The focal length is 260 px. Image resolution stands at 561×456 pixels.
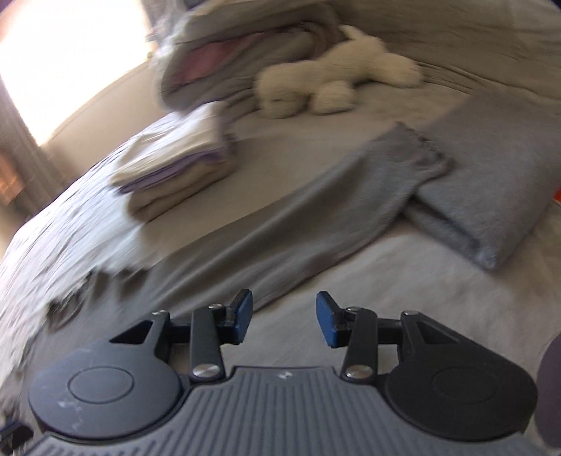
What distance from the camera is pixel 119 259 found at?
0.343 meters

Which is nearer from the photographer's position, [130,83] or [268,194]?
[268,194]

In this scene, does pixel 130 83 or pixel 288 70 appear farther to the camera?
pixel 130 83

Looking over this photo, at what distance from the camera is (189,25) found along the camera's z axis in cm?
38.9

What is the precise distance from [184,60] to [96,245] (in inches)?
18.40

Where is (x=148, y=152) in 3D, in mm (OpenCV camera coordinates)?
(-206, -123, 349)

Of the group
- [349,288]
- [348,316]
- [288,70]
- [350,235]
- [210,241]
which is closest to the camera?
[348,316]

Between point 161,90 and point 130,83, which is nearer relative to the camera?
point 161,90

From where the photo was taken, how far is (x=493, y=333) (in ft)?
0.384

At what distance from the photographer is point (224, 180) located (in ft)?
1.263

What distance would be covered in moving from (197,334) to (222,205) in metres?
0.273

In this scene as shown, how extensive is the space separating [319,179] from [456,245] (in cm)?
16.4

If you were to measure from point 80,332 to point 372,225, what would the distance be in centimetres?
37.4

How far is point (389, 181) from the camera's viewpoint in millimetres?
219

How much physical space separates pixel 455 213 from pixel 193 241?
275mm

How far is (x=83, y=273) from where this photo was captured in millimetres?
356

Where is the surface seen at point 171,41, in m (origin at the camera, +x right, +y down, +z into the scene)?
(-0.291, -0.497, 0.496)

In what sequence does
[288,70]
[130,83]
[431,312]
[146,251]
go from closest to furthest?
[431,312] < [146,251] < [288,70] < [130,83]

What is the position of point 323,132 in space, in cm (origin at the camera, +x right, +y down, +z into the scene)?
(6.1, -15.4, 37.8)

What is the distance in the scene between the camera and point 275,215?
0.278m

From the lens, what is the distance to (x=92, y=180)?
90.5cm

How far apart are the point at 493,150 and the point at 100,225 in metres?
0.675

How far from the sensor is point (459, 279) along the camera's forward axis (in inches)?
6.04
